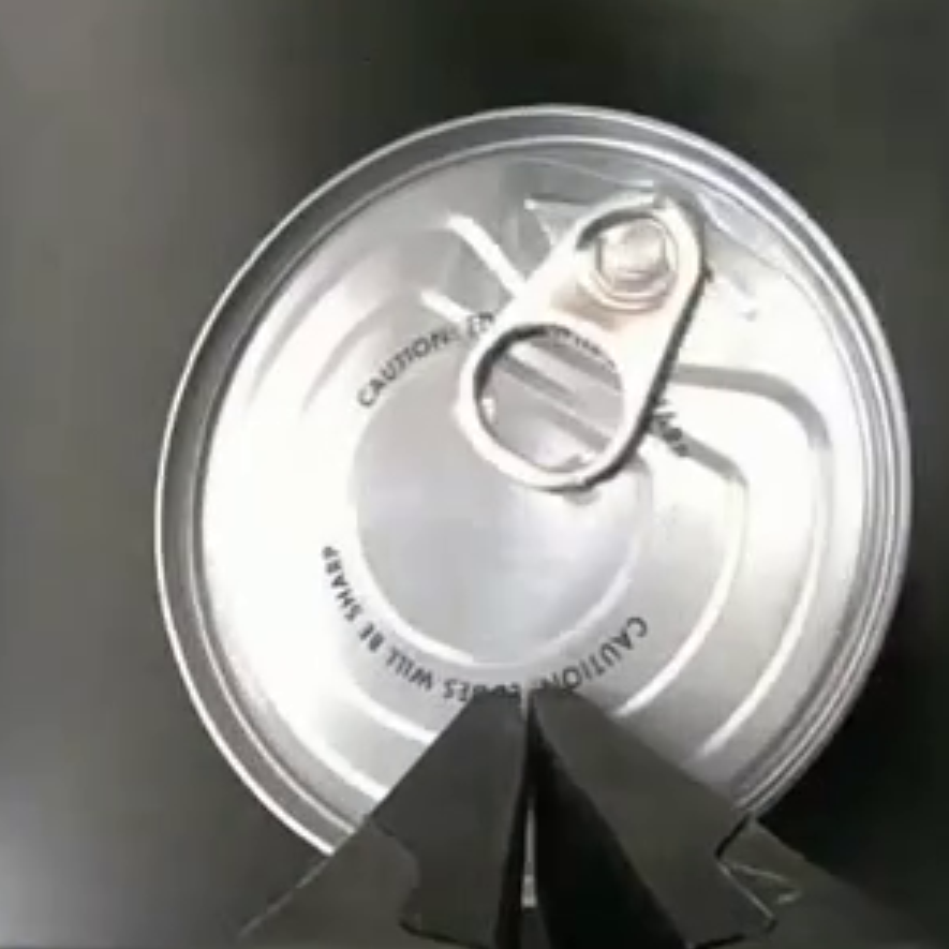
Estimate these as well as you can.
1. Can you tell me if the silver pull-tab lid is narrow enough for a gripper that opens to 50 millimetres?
Yes.
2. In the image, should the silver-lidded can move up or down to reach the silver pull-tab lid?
up
